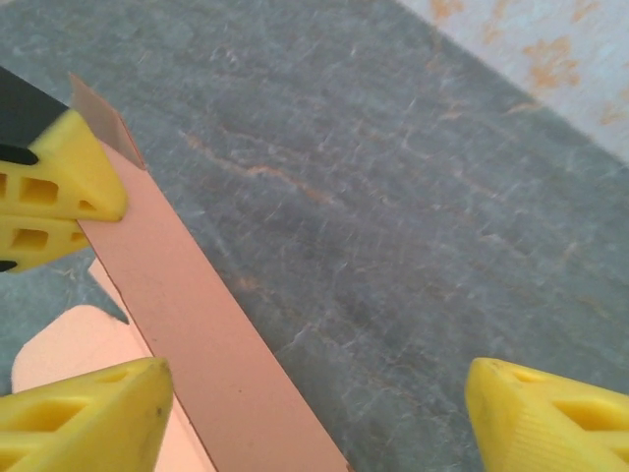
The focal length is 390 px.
Pixel x=23, y=403 sits 6.9 cm from the camera.
The image puts pixel x=138, y=451 at a depth of 8.0 cm.
Comparing pixel x=514, y=180 and pixel x=575, y=315, the smaller distance from the camera belongs to pixel x=575, y=315.
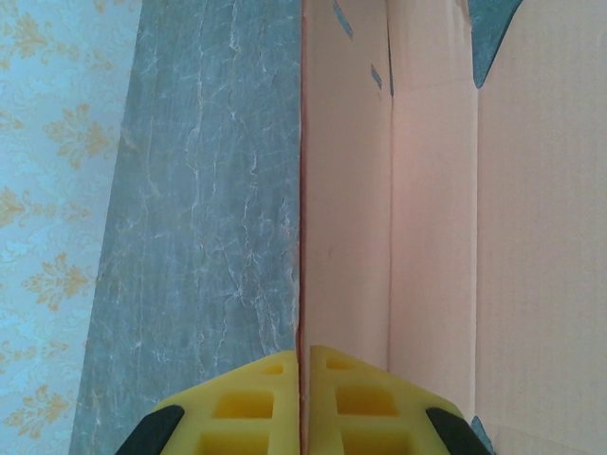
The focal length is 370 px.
Pixel x=152, y=242 sits 32.3 cm from the camera.
The image puts pixel x=301, y=362 at a depth of 8.1 cm.
Comparing pixel x=359, y=362 and pixel x=240, y=292, the smaller distance from the camera belongs to pixel x=359, y=362.
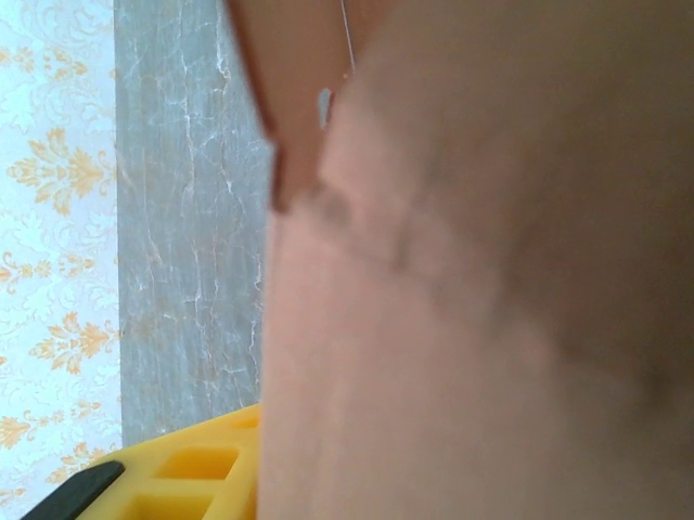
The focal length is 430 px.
Pixel x=150, y=264 sits 28.8 cm from the camera.
The image puts pixel x=168, y=33 at a depth of 22.0 cm.
Comparing pixel x=45, y=452 and pixel x=24, y=339, the smaller distance from the camera belongs to pixel x=24, y=339.
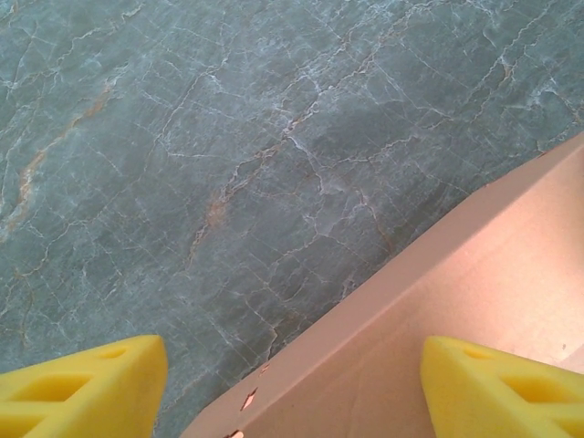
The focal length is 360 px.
Pixel x=268, y=81 sits 21.8 cm from the camera.
The image puts pixel x=217, y=112 at a depth of 21.5 cm.
Comparing pixel x=310, y=74 and pixel x=550, y=352, the smaller distance from the camera belongs to pixel x=550, y=352.
